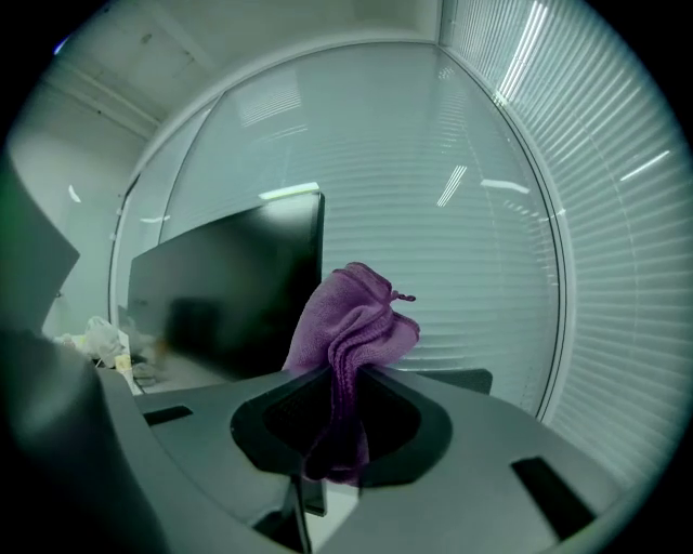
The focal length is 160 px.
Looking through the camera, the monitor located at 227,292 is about 0.137 metres away.
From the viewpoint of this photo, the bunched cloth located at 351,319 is 0.113 metres away.
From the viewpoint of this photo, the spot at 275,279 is 0.127 metres away.
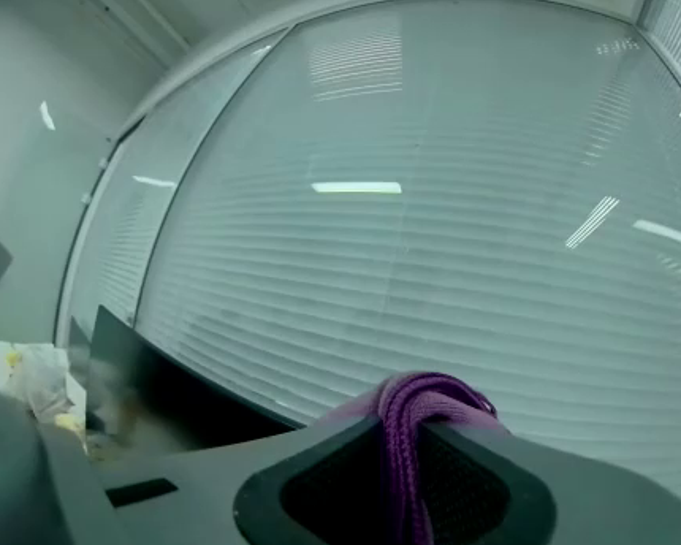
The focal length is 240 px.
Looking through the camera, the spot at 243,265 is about 0.414 metres away.
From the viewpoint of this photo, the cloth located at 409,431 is 0.090 metres away.
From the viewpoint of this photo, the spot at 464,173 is 0.294 metres away.
